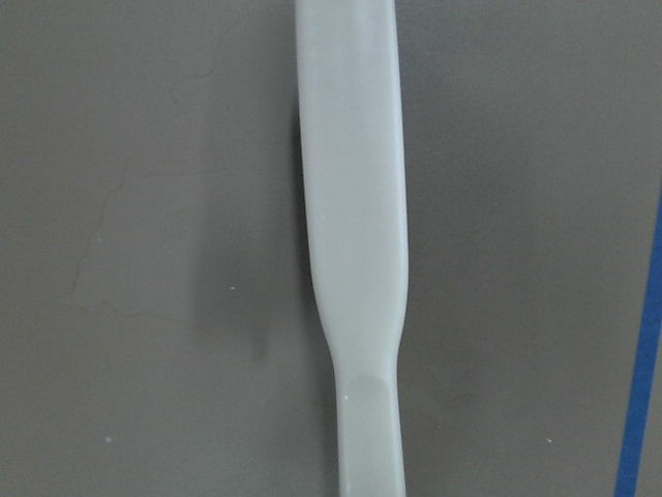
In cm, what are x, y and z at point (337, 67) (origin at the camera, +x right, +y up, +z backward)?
(0.2, 6.9, -18.3)

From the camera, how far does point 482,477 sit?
0.780ft

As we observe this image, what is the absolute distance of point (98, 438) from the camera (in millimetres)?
242

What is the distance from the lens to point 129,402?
0.241 m

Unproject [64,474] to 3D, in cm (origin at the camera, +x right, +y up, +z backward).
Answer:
(-13.6, -11.6, -24.3)

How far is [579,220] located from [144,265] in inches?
8.48

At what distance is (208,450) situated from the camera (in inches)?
9.47

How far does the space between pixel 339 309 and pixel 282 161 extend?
0.086m

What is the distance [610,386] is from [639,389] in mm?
14

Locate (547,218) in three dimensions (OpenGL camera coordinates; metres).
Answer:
(0.105, 0.014, -0.233)

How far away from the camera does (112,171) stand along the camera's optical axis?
23.7 cm

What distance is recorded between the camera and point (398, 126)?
0.187m

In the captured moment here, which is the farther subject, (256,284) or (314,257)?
(256,284)

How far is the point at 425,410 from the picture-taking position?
0.779ft

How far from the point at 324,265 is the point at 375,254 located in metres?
0.021

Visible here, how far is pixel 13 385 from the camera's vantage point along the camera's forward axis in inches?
9.51

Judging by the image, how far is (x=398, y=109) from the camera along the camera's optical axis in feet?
0.614

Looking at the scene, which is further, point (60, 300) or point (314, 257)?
point (60, 300)

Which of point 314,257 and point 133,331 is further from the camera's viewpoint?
point 133,331

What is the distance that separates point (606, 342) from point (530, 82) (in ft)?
0.434

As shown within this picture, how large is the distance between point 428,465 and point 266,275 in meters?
0.124
